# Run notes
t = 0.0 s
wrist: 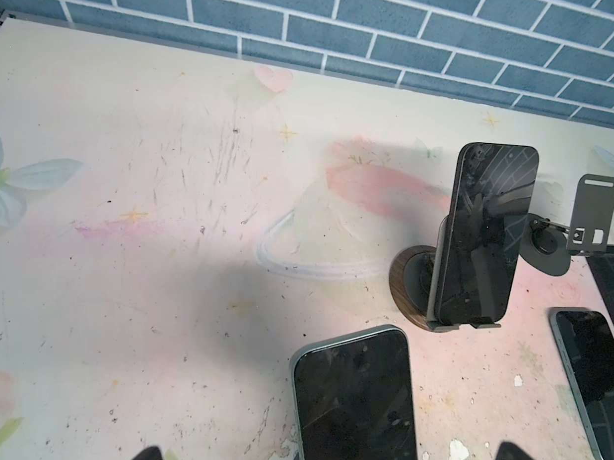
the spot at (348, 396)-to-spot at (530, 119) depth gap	37.8 centimeters.
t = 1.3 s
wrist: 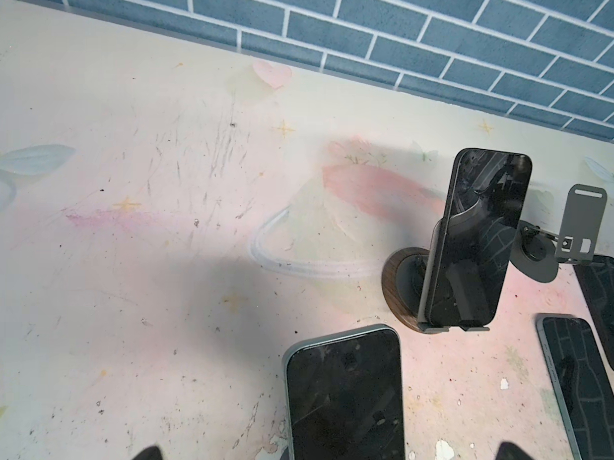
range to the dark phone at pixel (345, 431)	17.8 centimeters.
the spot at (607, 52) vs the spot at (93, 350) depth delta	24.3 centimeters.
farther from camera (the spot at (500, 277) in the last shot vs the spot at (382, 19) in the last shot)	The spot at (382, 19) in the last shot.
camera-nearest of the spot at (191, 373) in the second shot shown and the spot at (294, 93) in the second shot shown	The spot at (191, 373) in the second shot shown.
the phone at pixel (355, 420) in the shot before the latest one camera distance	17.5 centimeters.
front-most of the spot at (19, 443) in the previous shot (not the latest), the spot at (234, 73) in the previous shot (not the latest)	The spot at (19, 443) in the previous shot (not the latest).
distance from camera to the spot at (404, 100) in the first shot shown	51.3 centimeters.
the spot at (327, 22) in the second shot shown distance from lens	49.4 centimeters.
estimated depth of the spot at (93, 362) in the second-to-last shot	27.2 centimeters.
